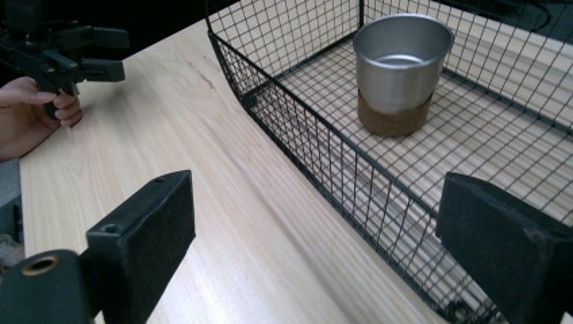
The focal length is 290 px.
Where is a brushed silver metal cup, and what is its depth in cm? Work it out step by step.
Position in the image: (402, 70)
Edge pixels: (357, 67), (445, 57)
Apparent size = sqrt((445 - 357)^2 + (67 - 57)^2) = 89 px
Real size: about 6.6 cm
Distance from the camera = focal length * real size / apparent size = 290 * 6.6 / 89 = 21.5 cm
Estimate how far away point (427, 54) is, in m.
0.273
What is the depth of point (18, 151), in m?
0.379
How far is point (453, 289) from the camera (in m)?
0.202
